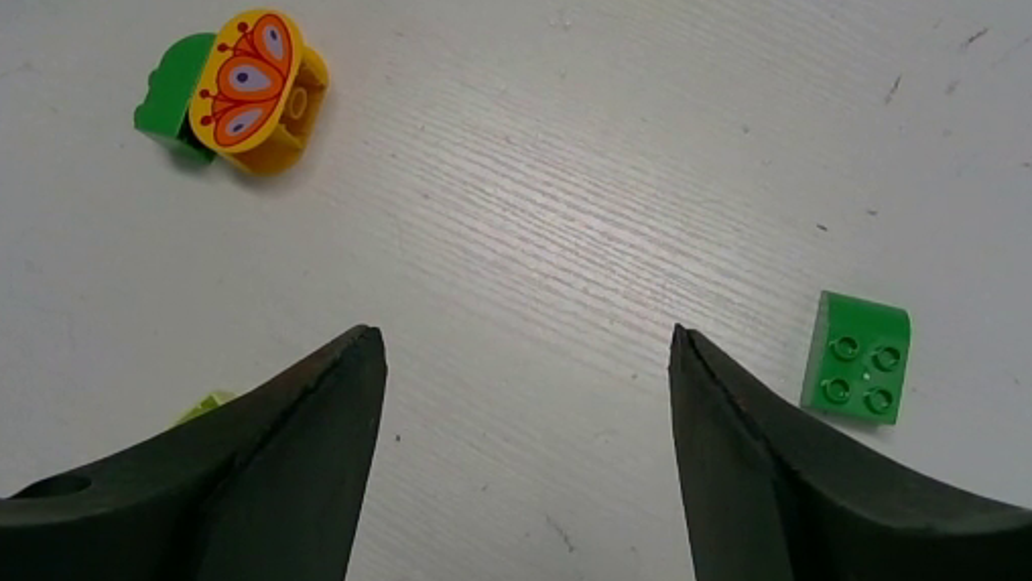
> If a robot misplaced the orange butterfly lego at (x=254, y=72) onto the green lego at (x=854, y=378)'s location, which direction in the image fixes it, left or right?
left
> Using pixel coordinates with the origin at the top-left corner, does the orange butterfly lego at (x=254, y=72) have a smaller x value than the green lego at (x=854, y=378)?
yes
> Scanning the photo bottom row first and moving up, which gets encountered later, the orange butterfly lego at (x=254, y=72) or the green lego at (x=854, y=378)?
the orange butterfly lego
> With y pointing up, when moving the mouse from the orange butterfly lego at (x=254, y=72) to the green lego at (x=854, y=378), is the vertical offset negative or positive?
negative
